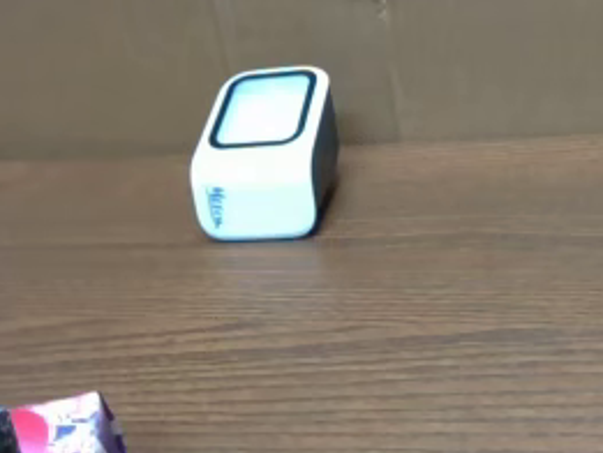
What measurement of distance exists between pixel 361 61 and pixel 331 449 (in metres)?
0.367

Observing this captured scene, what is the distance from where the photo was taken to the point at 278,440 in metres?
0.367

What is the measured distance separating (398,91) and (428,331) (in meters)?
0.276

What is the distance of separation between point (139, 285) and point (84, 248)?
0.296ft

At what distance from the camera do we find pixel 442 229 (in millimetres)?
506

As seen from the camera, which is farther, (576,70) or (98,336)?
(576,70)

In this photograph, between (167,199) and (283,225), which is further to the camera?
(167,199)

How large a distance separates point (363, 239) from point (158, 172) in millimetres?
258

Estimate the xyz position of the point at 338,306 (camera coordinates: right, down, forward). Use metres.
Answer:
(0.024, 0.047, 0.455)

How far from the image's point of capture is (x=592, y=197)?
1.650 feet

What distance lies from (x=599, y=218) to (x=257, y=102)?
259 millimetres

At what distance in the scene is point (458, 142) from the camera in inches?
24.83

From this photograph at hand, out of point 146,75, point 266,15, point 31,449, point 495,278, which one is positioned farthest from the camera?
point 146,75

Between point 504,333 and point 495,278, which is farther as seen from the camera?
point 495,278

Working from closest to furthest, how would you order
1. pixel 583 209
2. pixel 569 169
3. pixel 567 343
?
pixel 567 343
pixel 583 209
pixel 569 169

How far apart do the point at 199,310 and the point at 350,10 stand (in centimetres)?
28.2

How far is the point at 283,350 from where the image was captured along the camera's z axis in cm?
42.7

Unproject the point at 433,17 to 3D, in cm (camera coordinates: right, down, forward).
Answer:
(10.7, -16.9, 58.7)

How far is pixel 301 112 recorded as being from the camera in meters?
0.543

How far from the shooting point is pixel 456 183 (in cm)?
56.1

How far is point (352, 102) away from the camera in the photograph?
25.58 inches

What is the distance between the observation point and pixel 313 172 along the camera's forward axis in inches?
20.46

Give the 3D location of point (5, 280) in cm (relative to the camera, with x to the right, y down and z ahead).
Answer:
(-21.1, 3.8, 56.9)
